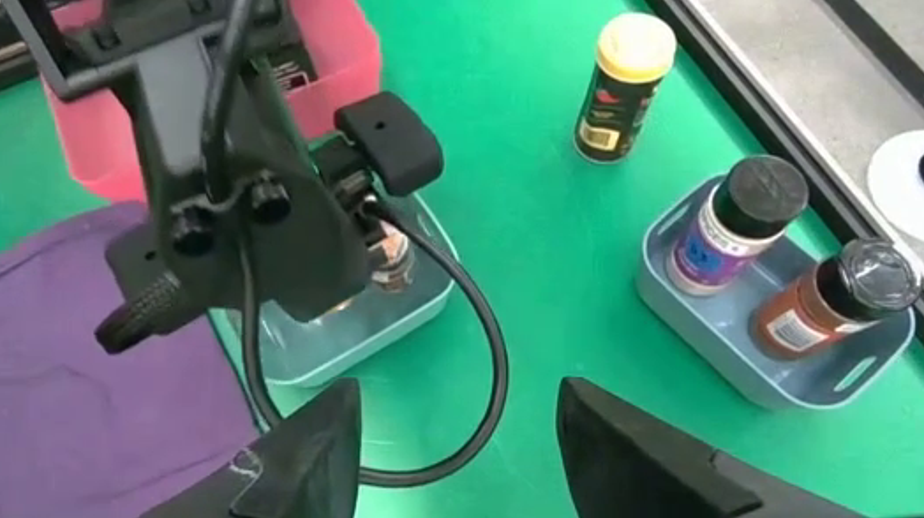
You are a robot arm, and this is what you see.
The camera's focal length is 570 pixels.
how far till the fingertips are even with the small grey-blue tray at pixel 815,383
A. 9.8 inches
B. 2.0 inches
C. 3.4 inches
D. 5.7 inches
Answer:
A
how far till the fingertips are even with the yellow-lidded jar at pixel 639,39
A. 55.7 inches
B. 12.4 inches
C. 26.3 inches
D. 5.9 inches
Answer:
B
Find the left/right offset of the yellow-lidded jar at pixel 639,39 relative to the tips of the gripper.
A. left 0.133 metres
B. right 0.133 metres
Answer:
B
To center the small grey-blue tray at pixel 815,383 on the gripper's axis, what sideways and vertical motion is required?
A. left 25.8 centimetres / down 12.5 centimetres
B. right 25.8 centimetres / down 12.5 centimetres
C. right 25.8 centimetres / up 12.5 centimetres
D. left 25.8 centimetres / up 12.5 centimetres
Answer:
B
